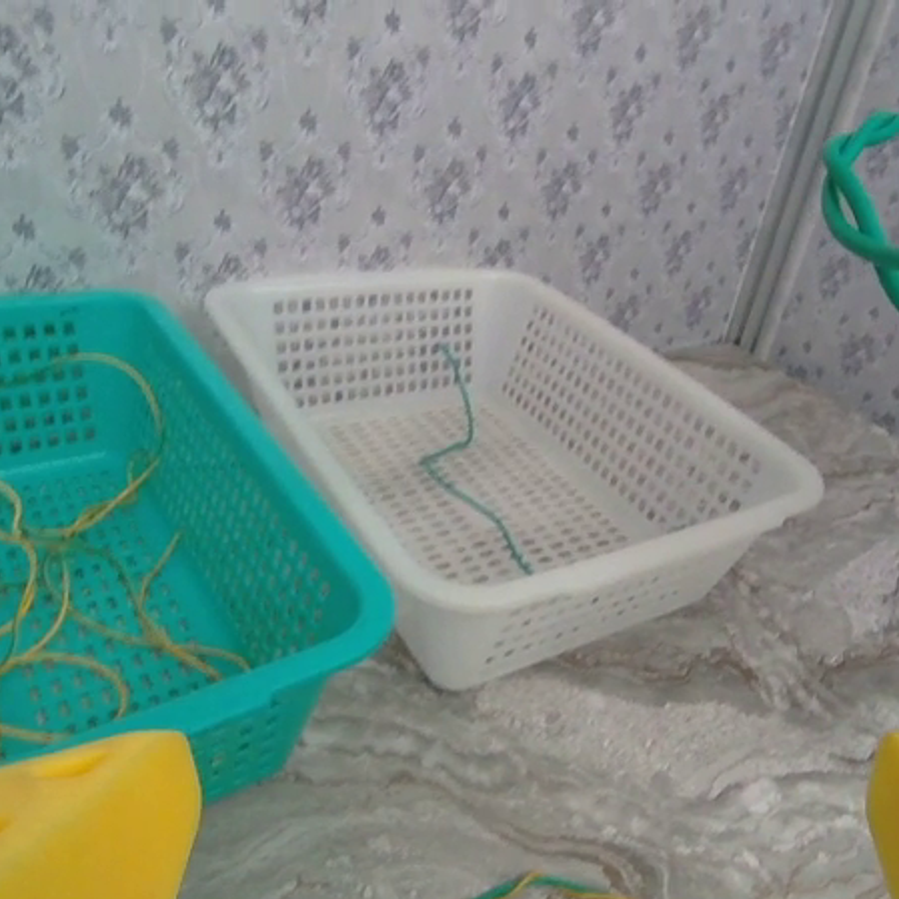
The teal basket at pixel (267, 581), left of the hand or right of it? left
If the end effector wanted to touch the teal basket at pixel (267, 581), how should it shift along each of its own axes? left 0.123 m, down 0.129 m, forward 0.242 m
